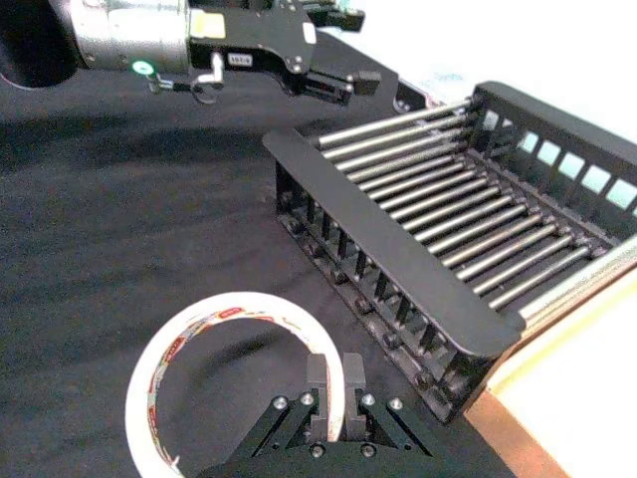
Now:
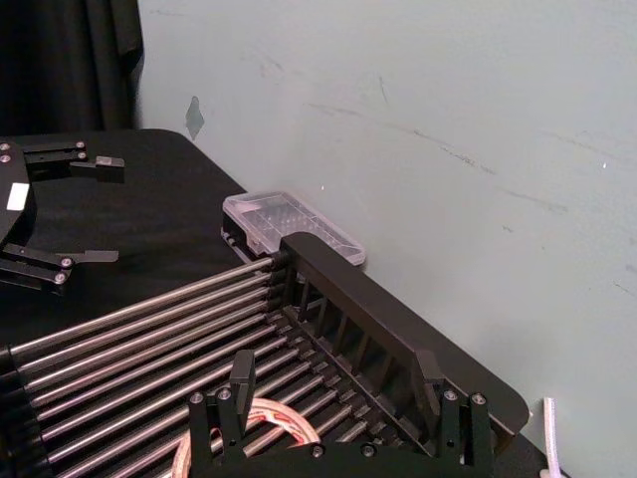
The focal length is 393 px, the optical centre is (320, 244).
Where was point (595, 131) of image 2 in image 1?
out of view
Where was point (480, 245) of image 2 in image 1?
out of view
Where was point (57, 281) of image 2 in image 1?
[348, 90]
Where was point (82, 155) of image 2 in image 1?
[335, 7]
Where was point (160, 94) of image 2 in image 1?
out of view
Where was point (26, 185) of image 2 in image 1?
[312, 25]
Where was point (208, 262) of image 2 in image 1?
hidden
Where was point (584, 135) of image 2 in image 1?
out of view
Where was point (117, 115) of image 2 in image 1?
hidden
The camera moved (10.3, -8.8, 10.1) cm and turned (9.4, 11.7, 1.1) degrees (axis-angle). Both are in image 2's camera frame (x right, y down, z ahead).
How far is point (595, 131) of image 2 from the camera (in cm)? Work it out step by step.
Match in image 1: out of view, so can't triangulate
Depth ~ 23.4 cm
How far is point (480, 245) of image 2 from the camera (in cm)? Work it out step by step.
Match in image 1: out of view, so can't triangulate
Depth ~ 31.0 cm
